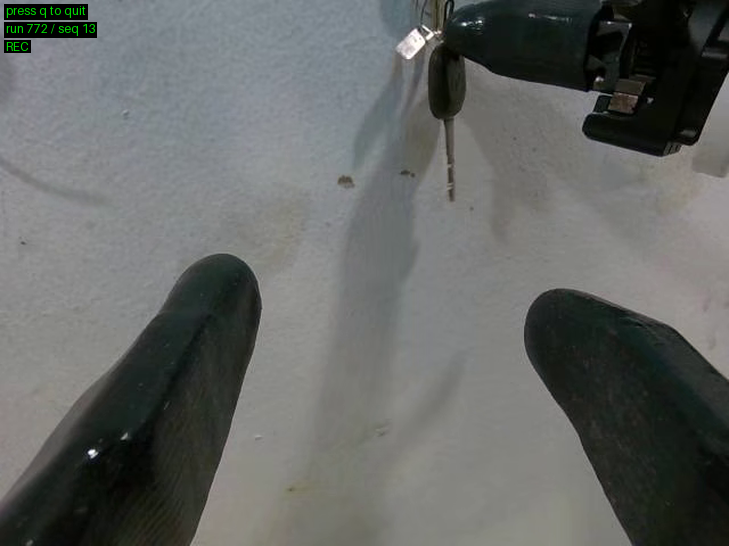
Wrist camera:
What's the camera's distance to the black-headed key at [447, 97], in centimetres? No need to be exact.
Approx. 23 cm
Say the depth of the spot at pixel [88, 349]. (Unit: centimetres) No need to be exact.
Approx. 25 cm
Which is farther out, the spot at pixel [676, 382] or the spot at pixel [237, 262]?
The spot at pixel [237, 262]
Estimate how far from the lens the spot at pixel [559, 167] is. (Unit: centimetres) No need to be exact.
Approx. 28 cm
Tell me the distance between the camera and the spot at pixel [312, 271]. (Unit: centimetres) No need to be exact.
Approx. 26 cm
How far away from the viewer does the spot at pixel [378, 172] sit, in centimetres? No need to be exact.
Approx. 25 cm
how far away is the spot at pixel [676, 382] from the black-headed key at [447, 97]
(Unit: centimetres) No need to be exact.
Approx. 19 cm
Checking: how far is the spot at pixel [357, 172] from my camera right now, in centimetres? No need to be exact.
Approx. 25 cm
